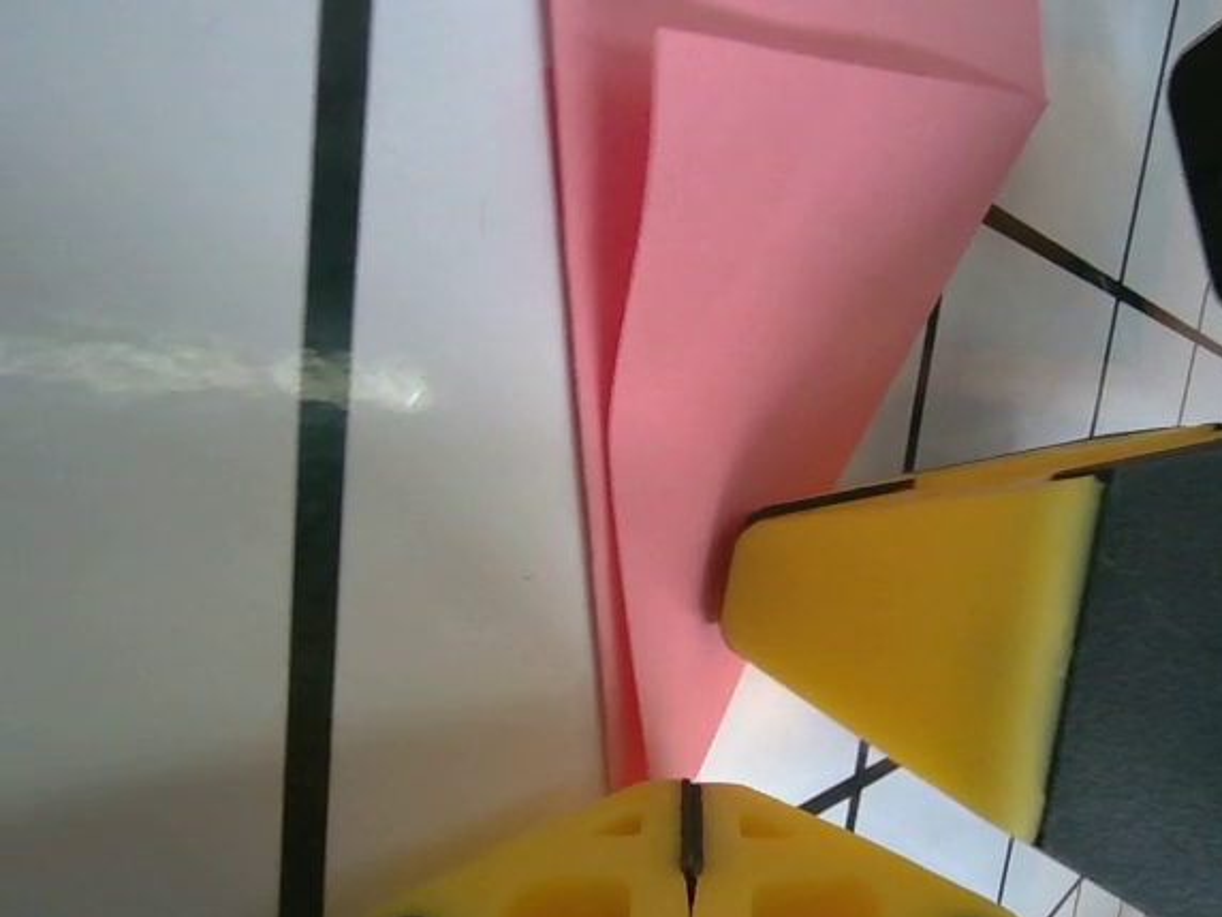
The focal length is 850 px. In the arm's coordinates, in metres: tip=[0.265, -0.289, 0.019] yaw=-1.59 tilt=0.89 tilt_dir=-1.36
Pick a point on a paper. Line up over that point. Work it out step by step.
Paper: at (780, 165)
Spot straight below the gripper: (625, 791)
Error right in the image ≈ 0.025 m
Error up in the image ≈ 0.071 m
Image right, in the arm's axes = (cos(yaw), sin(yaw)) = (cos(-1.59), sin(-1.59)) = (-0.019, -1.000)
Image up, in the arm's axes = (-sin(yaw), cos(yaw)) = (1.000, -0.019)
Move = error right · image right + error up · image up = 0.025 · (-0.019, -1.000) + 0.071 · (1.000, -0.019) = (0.071, -0.026) m
Goal = tip + move = (0.265, -0.289) + (0.071, -0.026) = (0.336, -0.315) m
Distance to move = √(0.071² + (-0.026)²) = 0.076 m
Already lined up (within 0.02 m)? 0.076 ≥ 0.02, so no
